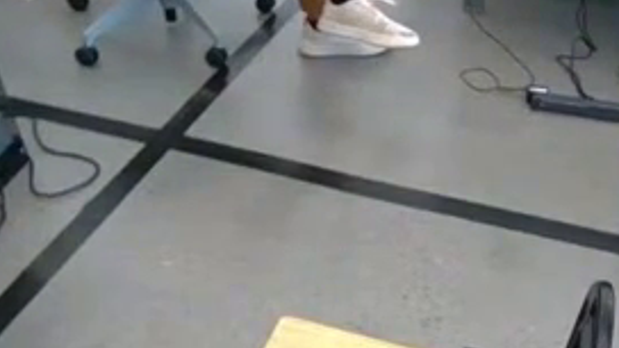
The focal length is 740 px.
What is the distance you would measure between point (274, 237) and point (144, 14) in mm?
1185

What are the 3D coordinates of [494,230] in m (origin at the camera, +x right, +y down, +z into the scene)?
(0.441, 0.134, 1.717)

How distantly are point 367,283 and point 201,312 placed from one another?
0.357 metres

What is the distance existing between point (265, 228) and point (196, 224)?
16.2 cm

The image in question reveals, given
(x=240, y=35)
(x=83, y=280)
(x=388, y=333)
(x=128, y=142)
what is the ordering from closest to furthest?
(x=388, y=333) → (x=83, y=280) → (x=128, y=142) → (x=240, y=35)

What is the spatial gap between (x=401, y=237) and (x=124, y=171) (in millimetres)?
732

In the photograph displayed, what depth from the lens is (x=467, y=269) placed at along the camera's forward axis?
1624 millimetres

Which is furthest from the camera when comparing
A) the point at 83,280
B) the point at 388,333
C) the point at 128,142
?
the point at 128,142

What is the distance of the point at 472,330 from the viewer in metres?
1.479

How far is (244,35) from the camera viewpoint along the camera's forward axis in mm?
2481

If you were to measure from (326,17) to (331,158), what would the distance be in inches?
18.34

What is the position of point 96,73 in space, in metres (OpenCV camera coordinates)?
(-0.618, -0.287, 2.319)

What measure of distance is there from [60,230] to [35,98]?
58.8 cm

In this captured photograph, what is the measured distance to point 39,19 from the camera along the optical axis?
102.13 inches

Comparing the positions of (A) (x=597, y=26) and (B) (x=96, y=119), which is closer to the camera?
(B) (x=96, y=119)

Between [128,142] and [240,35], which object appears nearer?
[128,142]

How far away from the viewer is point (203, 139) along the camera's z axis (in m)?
2.044

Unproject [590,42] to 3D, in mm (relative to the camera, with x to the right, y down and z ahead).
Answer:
(935, -439, 2424)

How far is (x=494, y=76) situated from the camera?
7.435 feet

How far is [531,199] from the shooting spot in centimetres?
180.3

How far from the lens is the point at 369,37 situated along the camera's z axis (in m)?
2.135

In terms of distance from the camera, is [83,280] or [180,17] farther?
[180,17]

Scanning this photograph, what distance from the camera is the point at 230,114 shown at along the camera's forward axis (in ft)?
6.989
